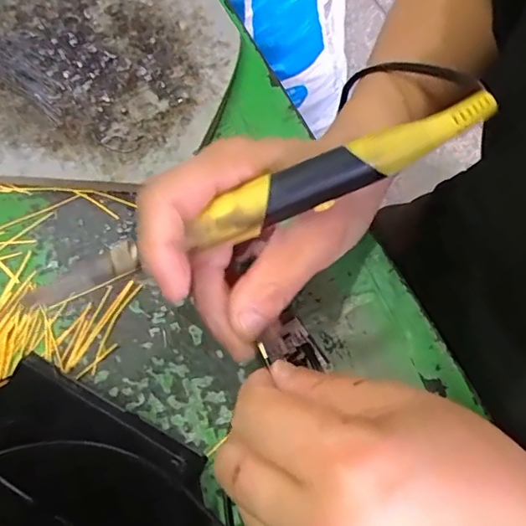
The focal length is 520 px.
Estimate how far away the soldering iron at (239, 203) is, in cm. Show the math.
Opposite edges: (30, 305), (492, 95)
Real size across the view ≈ 19.7 cm
Size in pixels = sqrt((492 - 30)^2 + (305 - 95)^2) = 507 px
Distance = focal length * real size / size in pixels = 520 * 19.7 / 507 = 20.2 cm
